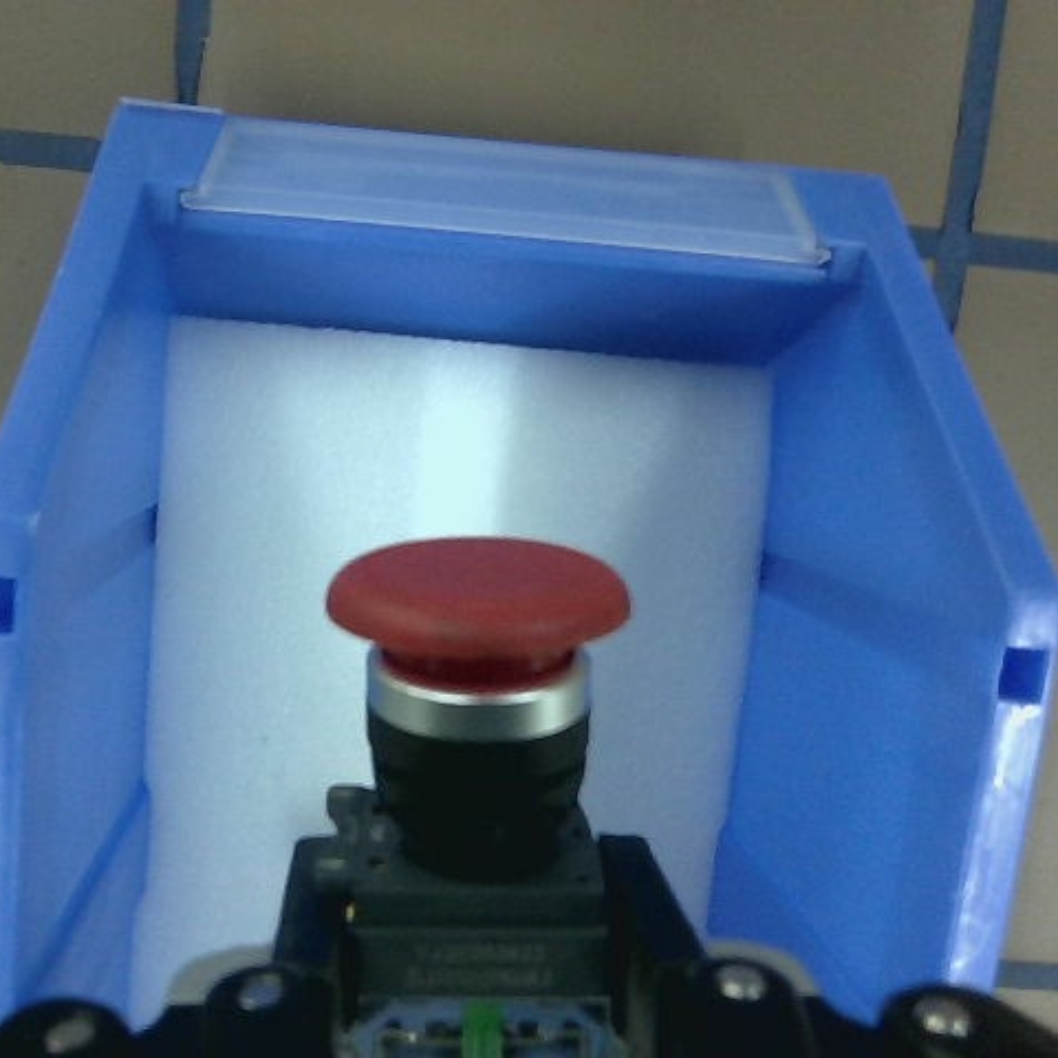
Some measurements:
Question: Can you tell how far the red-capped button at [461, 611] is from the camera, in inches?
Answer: ~5.5 inches.

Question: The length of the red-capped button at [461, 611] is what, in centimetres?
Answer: ~4.2 centimetres.

